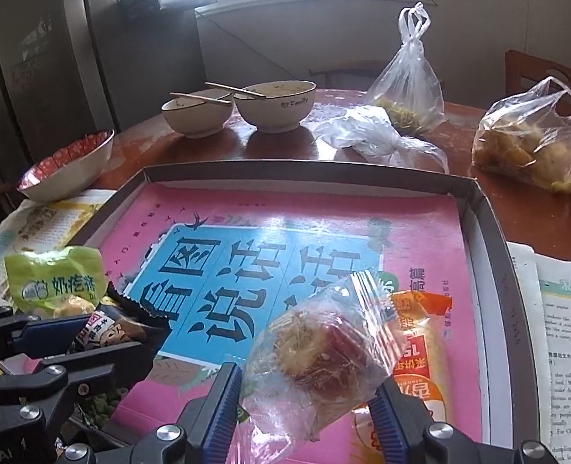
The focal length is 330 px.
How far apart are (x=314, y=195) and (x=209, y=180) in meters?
0.099

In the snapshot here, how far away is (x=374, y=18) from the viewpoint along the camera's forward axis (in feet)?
3.235

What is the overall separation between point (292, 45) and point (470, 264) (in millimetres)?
1216

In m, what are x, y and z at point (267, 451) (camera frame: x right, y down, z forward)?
(-0.007, 0.074, 0.092)

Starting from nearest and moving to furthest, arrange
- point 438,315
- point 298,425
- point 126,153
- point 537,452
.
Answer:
1. point 537,452
2. point 298,425
3. point 438,315
4. point 126,153

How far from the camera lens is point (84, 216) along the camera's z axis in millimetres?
329

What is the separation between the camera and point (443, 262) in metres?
0.189

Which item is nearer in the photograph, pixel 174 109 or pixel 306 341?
pixel 306 341

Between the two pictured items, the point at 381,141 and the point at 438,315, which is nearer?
the point at 438,315

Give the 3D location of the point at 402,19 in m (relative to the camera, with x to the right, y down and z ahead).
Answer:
(0.146, -0.294, 0.346)

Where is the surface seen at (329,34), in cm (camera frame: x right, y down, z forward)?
(14.9, -76.6, 106.8)

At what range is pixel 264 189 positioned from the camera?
28.2 cm

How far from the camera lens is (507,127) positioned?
28.8cm

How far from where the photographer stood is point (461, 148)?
0.369 m

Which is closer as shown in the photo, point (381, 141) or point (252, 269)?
point (252, 269)

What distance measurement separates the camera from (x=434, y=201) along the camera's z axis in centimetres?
23.0

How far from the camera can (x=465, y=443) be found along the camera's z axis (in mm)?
59

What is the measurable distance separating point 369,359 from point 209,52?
1416 mm

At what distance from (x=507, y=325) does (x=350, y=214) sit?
14.0cm

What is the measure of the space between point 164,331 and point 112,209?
17.7 cm

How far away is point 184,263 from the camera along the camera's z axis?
224 mm

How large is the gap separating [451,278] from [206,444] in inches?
6.61

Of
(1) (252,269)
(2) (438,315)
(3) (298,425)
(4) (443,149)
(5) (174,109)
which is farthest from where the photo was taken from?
(5) (174,109)
